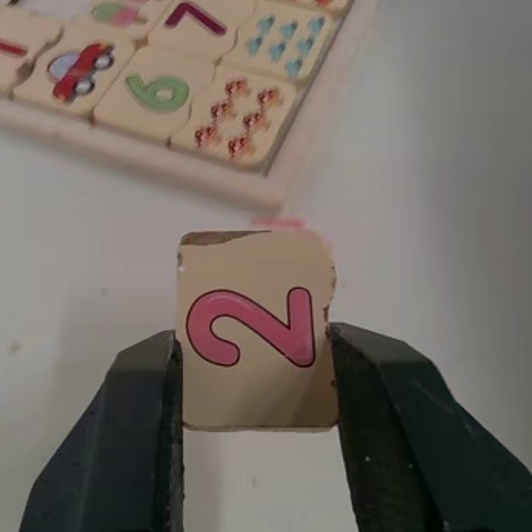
- For the shortest reach from an image edge to the board at x=172, y=46, should the arm enter from the left or right edge?
- Left
- If the camera were pointing due north, would the red car be west or east of the yellow-marked tile at x=237, y=122?
- West
- Supposing the image were spun a quarter turn twice, would the yellow-marked tile at x=237, y=122 lie to the right or left of the red car?
- Left
